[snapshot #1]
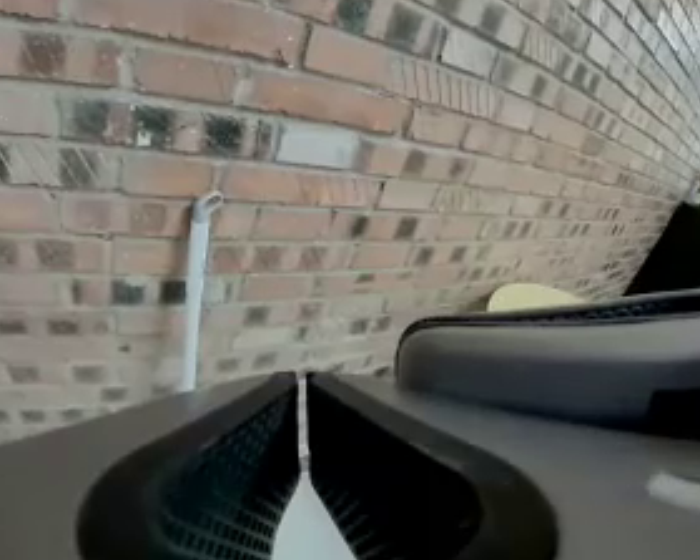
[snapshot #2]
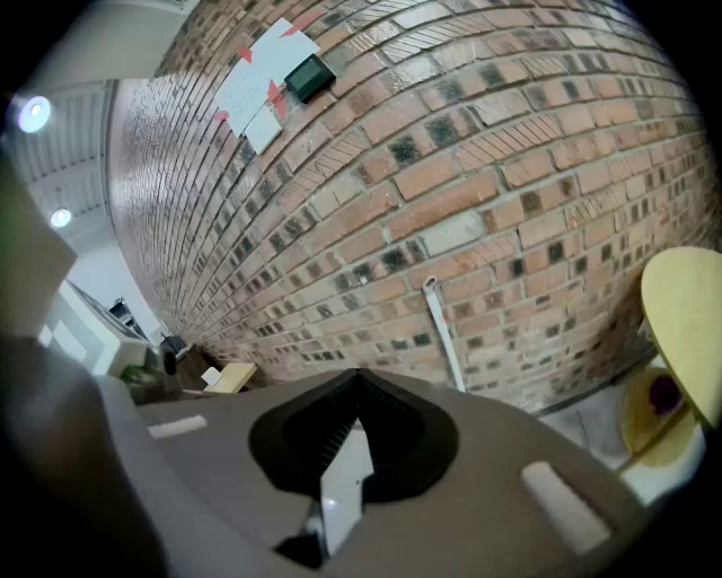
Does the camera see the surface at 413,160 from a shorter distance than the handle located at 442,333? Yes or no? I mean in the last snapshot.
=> Yes
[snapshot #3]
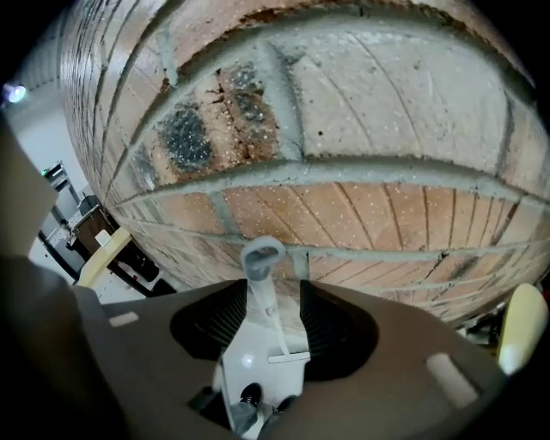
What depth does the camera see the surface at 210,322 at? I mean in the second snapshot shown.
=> 886 mm
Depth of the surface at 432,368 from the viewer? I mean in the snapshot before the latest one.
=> 485 mm
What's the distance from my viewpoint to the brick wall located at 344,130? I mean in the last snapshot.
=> 42 mm
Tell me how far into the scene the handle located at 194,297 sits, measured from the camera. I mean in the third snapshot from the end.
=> 481 mm
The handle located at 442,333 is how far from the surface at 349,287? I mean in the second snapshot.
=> 274 mm
